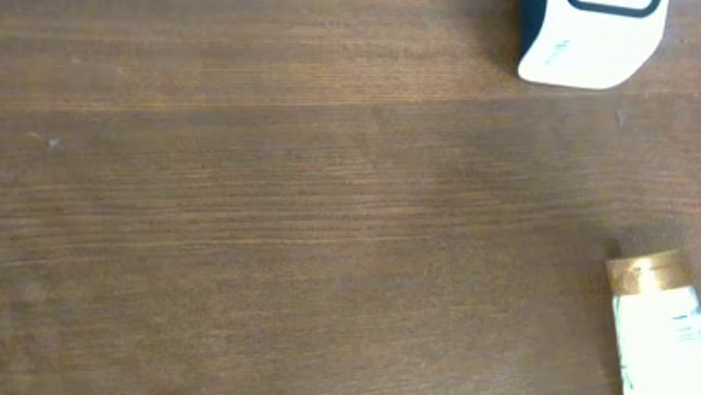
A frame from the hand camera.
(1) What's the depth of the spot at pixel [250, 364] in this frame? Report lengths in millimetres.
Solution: Roughly 358 mm.
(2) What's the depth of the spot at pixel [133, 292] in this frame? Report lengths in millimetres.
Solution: Roughly 356 mm.
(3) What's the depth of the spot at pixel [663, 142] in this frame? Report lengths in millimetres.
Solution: Roughly 469 mm.
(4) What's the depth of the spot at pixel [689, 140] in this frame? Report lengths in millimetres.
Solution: Roughly 475 mm.
